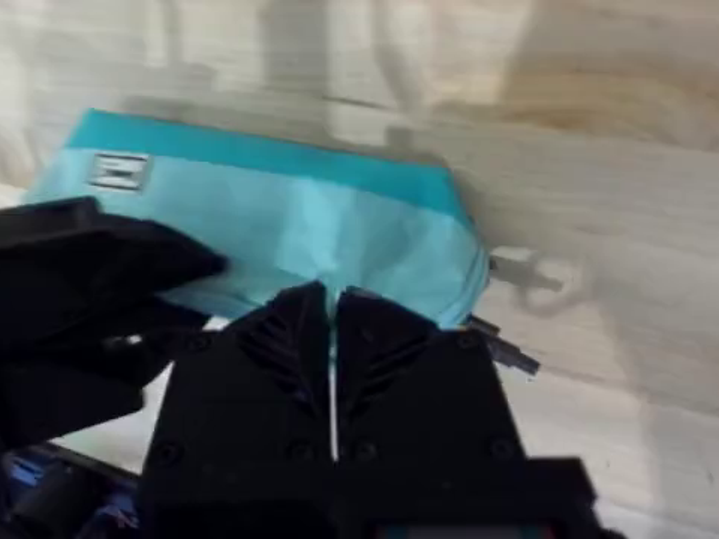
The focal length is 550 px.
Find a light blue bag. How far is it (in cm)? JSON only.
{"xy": [343, 219], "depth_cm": 24.0}
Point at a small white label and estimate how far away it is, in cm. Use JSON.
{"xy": [120, 166], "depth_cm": 27.1}
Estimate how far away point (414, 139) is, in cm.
26.6
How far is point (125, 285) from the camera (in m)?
0.214
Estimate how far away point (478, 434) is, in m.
0.118
